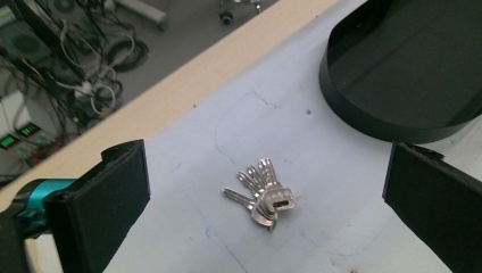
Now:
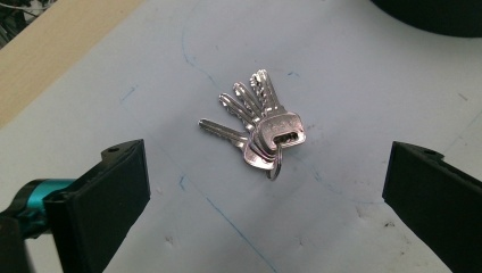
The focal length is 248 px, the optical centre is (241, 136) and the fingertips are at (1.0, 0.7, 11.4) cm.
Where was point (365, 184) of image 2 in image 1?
[336, 241]
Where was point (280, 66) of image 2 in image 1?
[279, 155]
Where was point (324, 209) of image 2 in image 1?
[307, 258]
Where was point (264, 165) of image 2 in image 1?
[265, 223]
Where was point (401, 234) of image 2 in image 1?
out of view
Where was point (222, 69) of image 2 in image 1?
[240, 155]
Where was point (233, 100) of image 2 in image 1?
[247, 176]
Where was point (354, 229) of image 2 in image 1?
out of view
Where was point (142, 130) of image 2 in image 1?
[183, 193]
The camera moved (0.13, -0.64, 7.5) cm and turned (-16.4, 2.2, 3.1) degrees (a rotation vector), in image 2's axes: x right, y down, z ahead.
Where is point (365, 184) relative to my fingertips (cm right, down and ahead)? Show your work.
Match in image 1: (336, 241)
Lens distortion: small
With the camera's turn undone = (336, 241) rotated by (16.4, -2.2, -3.1) degrees = (322, 159)
Parallax in x = 322 - 365 = -43 px
Pixels from centre = 322 - 241 = 81 px
Depth = (focal length · move right - pixels from centre · move ahead) / parallax = (248 · 0.13 - 81 · 7.5) / (-43) = (32.24 - 607.5) / (-43) = -575.26 / (-43) = 13.4 cm
Right of the camera = (x - centre x) · depth / focal length = (365 - 241) · 13.4 / 248 = 6.7 cm
Down from the camera = (y - centre y) · depth / focal length = (184 - 136) · 13.4 / 248 = 2.6 cm
Offset = (right, down, depth) - fingertips = (6.7, 2.6, 13.4) - (1.0, 0.7, 11.4) = (5.7, 1.9, 2.0) cm
Would the fingertips close on that exact spot? no
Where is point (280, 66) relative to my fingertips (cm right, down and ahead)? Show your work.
Match in image 1: (279, 155)
Lens distortion: small, but the parallax is too slight for a reliable depth
Estimated depth ≈ 15.4 cm
Right of the camera = (x - centre x) · depth / focal length = (280 - 241) · 15.4 / 248 = 2.4 cm
Down from the camera = (y - centre y) · depth / focal length = (66 - 136) · 15.4 / 248 = -4.3 cm
Offset = (right, down, depth) - fingertips = (2.4, -4.3, 15.4) - (1.0, 0.7, 11.4) = (1.4, -5.0, 4.0) cm
Would the fingertips close on that exact spot? no
